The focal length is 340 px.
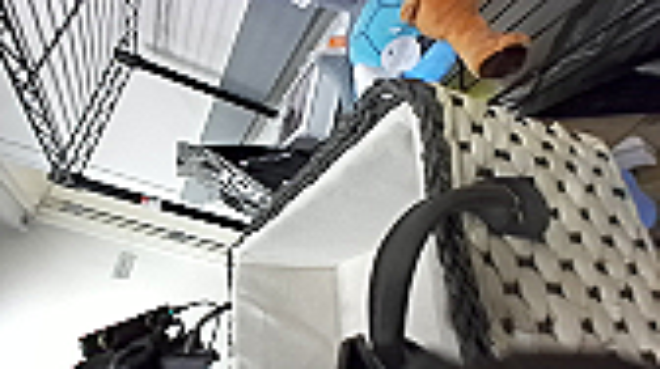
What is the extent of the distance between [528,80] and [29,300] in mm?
2905

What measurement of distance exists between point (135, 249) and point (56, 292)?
52.7cm

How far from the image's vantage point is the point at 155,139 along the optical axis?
1189 mm

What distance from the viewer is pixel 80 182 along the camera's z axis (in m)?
0.642

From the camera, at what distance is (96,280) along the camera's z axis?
7.844 feet

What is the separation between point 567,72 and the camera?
0.395 metres

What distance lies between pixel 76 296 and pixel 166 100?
6.745 feet

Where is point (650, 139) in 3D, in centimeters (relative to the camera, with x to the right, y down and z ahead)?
(46.2, -6.8, 47.7)

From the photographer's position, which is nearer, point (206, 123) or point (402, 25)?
point (402, 25)

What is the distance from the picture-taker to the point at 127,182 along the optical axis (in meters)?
1.527

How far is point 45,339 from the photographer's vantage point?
218.1 cm

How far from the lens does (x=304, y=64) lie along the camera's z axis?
799mm

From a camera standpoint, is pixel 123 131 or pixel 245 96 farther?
pixel 123 131

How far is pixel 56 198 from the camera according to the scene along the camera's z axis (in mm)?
2298

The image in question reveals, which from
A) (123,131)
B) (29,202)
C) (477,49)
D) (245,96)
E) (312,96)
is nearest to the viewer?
(477,49)

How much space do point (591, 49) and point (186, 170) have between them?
0.640 m

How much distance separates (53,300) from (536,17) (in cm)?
290.2

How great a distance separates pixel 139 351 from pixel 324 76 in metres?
0.482

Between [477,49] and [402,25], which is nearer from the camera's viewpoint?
[477,49]

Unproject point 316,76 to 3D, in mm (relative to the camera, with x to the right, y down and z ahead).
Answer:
(-7, -187, 578)

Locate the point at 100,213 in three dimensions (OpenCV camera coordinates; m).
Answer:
(-1.539, 0.185, 2.388)

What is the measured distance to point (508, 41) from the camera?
28.0 centimetres

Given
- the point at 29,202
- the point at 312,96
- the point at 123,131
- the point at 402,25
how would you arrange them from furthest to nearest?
1. the point at 29,202
2. the point at 123,131
3. the point at 312,96
4. the point at 402,25
